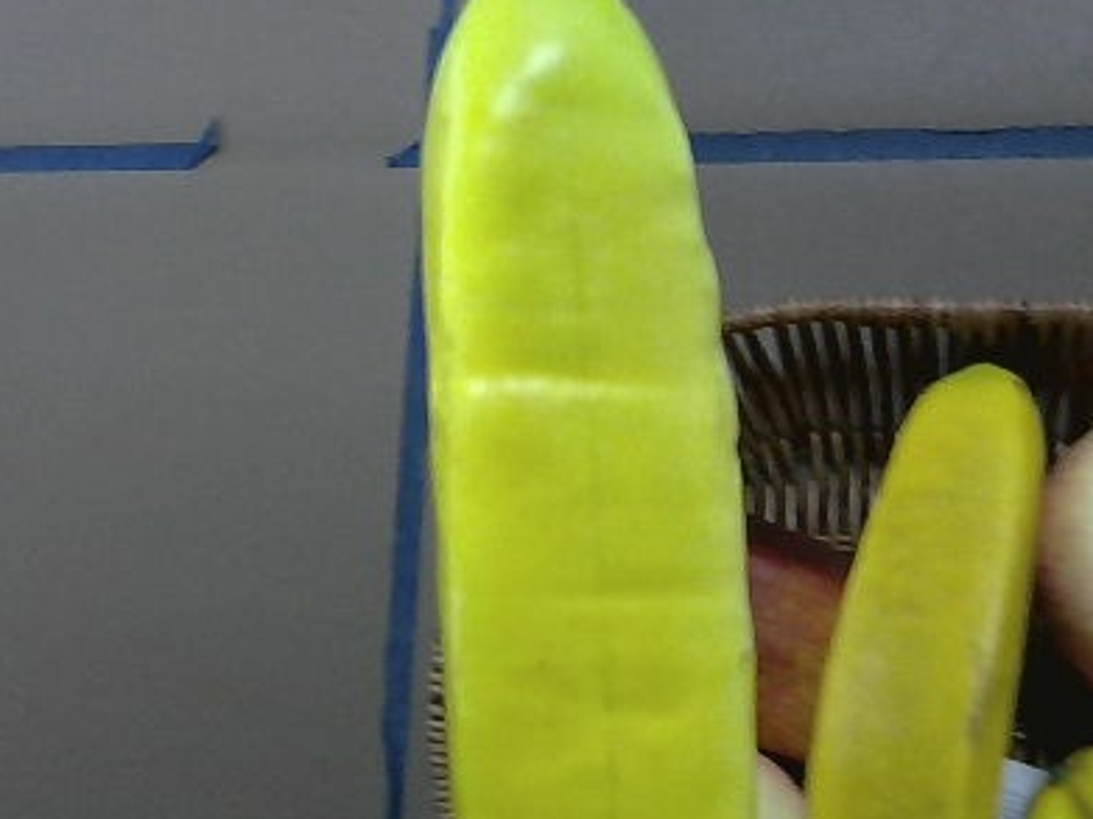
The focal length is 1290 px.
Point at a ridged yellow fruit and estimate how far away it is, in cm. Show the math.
Position in the image: (932, 621)
Edge pixels: (830, 656), (1015, 685)
Apparent span = √((1015 − 830)² + (685 − 656)²) = 187 px
Actual span ≈ 4.0 cm
Distance = focal length × actual span / apparent span = 1290 × 4.0 / 187 = 27.6 cm
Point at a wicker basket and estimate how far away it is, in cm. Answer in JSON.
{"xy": [828, 373], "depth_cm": 37.0}
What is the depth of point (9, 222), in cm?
49.2
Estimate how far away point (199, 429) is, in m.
0.456
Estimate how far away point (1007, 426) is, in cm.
31.2
